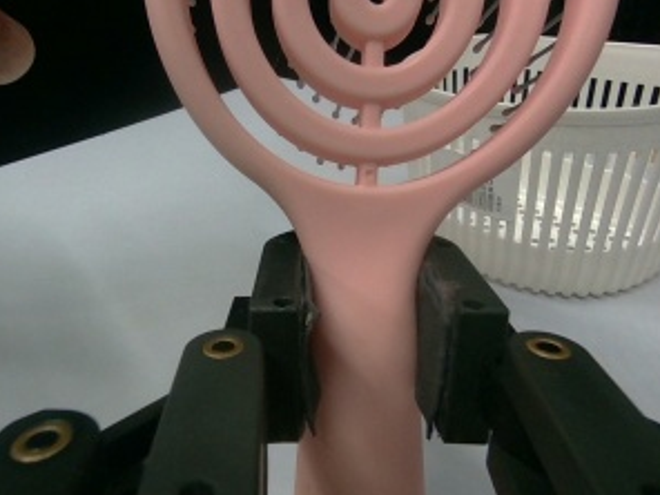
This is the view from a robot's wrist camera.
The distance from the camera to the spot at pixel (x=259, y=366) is 6.6 cm.
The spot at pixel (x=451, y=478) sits 17.9 cm from the camera.
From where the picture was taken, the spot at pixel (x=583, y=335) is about 23.0 cm away.
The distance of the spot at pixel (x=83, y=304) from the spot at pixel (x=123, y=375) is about 7.6 cm.
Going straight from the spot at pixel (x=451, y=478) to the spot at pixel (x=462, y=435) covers 11.7 cm.
